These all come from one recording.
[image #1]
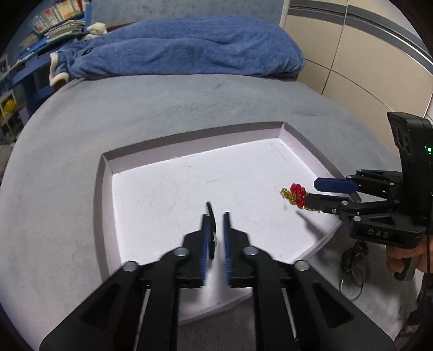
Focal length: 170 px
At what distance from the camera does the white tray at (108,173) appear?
17.4 cm
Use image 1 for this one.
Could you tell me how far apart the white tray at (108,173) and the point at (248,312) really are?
21.3 cm
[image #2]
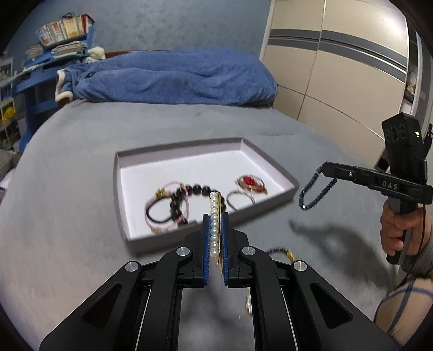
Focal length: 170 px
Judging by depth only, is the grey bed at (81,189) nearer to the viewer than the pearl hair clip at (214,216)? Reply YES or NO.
NO
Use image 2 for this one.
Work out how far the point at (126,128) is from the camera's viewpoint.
44.0 cm
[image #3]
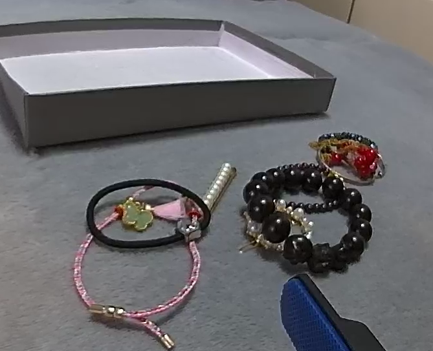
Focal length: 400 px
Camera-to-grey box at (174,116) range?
27.5 cm
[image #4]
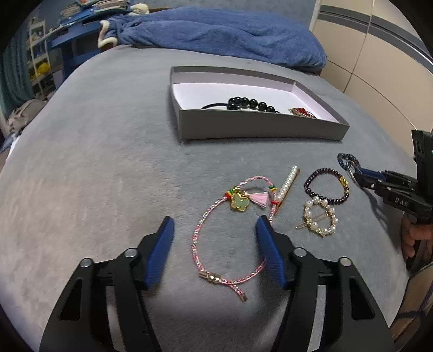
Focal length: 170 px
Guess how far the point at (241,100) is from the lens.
22.6 cm
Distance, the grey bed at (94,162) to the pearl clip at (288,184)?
19.0 cm
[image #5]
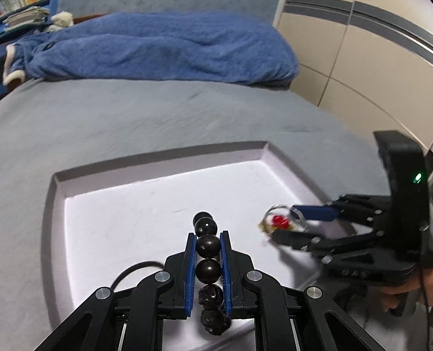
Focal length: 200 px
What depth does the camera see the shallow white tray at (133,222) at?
17.4 cm
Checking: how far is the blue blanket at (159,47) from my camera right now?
64.6 cm
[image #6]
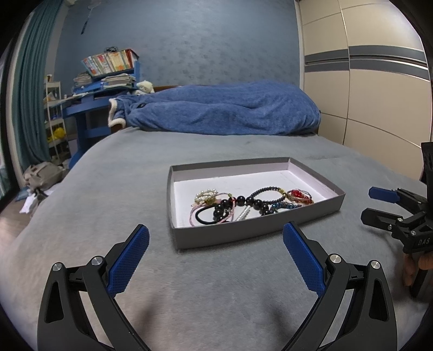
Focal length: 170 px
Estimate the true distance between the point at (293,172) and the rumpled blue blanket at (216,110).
70.1 cm
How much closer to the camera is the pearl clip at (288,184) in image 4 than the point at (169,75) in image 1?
41.4 cm
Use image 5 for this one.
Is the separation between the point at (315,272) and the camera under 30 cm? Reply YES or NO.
YES
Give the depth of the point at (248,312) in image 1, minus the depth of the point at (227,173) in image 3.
-13.6 cm
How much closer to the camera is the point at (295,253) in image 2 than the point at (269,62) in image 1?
47.6 cm
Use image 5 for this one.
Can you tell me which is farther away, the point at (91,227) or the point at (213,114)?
the point at (213,114)
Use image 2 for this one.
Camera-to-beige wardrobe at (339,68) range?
89.1 cm
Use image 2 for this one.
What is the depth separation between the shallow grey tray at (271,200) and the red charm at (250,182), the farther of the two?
5.9 cm
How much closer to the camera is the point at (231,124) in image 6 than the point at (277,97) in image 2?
68.7 cm
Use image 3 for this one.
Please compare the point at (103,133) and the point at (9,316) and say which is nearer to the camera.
the point at (9,316)
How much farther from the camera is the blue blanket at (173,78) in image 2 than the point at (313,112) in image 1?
30.9 cm
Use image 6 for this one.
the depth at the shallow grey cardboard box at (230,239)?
19.2 cm
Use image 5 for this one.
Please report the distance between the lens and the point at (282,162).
27.7 cm
